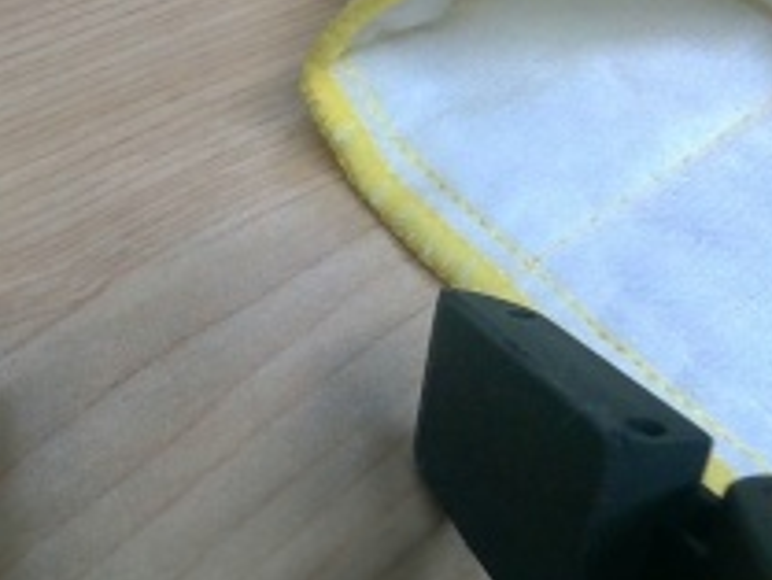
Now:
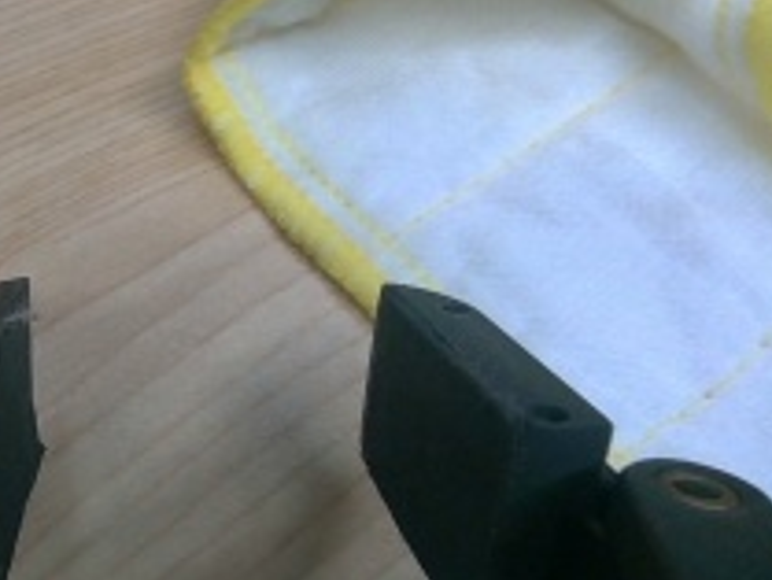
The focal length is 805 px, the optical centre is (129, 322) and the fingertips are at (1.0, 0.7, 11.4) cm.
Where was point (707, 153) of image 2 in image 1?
out of view
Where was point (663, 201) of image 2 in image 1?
out of view
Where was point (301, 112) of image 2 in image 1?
[426, 122]
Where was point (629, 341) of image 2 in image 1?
out of view
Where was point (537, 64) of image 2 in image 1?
[686, 70]
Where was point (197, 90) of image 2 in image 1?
[317, 97]
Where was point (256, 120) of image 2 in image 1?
[378, 130]
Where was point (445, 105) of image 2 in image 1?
[585, 114]
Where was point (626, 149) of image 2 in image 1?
out of view
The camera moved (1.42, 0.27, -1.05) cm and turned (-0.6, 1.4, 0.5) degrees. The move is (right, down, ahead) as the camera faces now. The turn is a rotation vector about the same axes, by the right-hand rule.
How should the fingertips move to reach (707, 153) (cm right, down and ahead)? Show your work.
Same point in image 1: out of view, so can't triangulate
Depth by eye: about 12.9 cm
Right of the camera = (x - centre x) * depth / focal length = (707 - 129) * 12.9 / 805 = 9.3 cm
Down from the camera = (y - centre y) * depth / focal length = (153 - 322) * 12.9 / 805 = -2.7 cm
From the fingertips = (right, down, depth) - fingertips = (9.3, -2.7, 12.9) - (1.0, 0.7, 11.4) = (8.3, -3.4, 1.5) cm
If I closed now, would that point be between the fingertips? no
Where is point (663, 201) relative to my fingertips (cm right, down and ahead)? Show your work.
Same point in image 1: out of view, so can't triangulate
Depth by eye: about 12.7 cm
Right of the camera = (x - centre x) * depth / focal length = (663 - 129) * 12.7 / 805 = 8.4 cm
Down from the camera = (y - centre y) * depth / focal length = (201 - 322) * 12.7 / 805 = -1.9 cm
From the fingertips = (right, down, depth) - fingertips = (8.4, -1.9, 12.7) - (1.0, 0.7, 11.4) = (7.4, -2.6, 1.3) cm
If I closed now, would that point be between the fingertips? no
